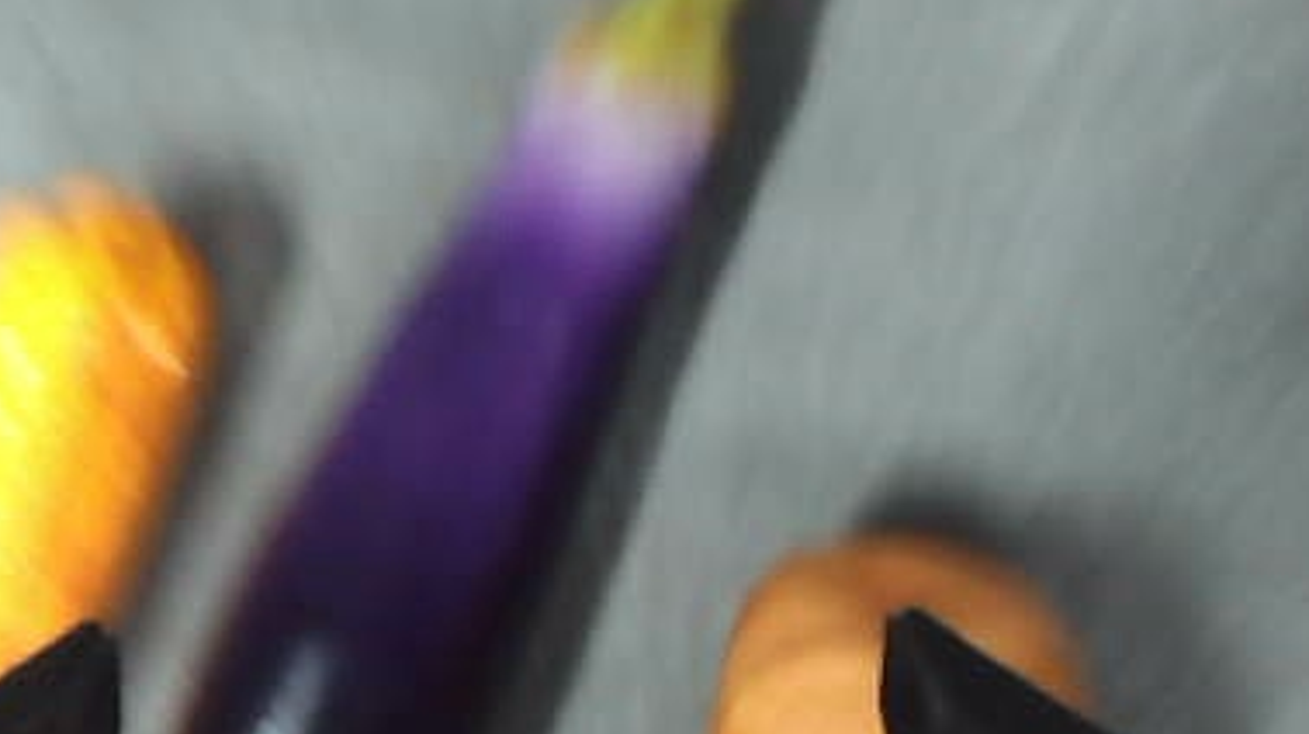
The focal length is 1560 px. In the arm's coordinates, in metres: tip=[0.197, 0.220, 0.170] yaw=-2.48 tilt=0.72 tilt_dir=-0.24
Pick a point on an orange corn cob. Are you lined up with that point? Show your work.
Orange corn cob: at (60, 392)
Where the gripper would land, going straight down: (858, 625)
Offset right in the picture ≈ -0.145 m
Offset up in the picture ≈ 0.037 m
Picture right, in the arm's axes = (cos(yaw), sin(yaw)) = (cos(-2.48), sin(-2.48)) = (-0.789, -0.614)
Picture up, in the arm's axes = (-sin(yaw), cos(yaw)) = (0.614, -0.789)
Move = offset right * picture right + offset up * picture up = -0.145 * (-0.789, -0.614) + 0.037 * (0.614, -0.789) = (0.137, 0.060) m
New position = tip + move = (0.197, 0.220) + (0.137, 0.060) = (0.334, 0.280) m
Distance to move = sqrt(0.137^2 + 0.060^2) = 0.150 m
Lined up (within 0.02 m)? 0.150 >= 0.02, so no
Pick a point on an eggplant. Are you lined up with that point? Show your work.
Eggplant: at (389, 590)
Where the gripper would land, going straight down: (858, 625)
Offset right in the picture ≈ -0.074 m
Offset up in the picture ≈ 0.003 m
Picture right, in the arm's axes = (cos(yaw), sin(yaw)) = (cos(-2.48), sin(-2.48)) = (-0.789, -0.614)
Picture up, in the arm's axes = (-sin(yaw), cos(yaw)) = (0.614, -0.789)
Move = offset right * picture right + offset up * picture up = -0.074 * (-0.789, -0.614) + 0.003 * (0.614, -0.789) = (0.060, 0.043) m
New position = tip + move = (0.197, 0.220) + (0.060, 0.043) = (0.257, 0.263) m
Distance to move = sqrt(0.060^2 + 0.043^2) = 0.074 m
Lined up (within 0.02 m)? 0.074 >= 0.02, so no
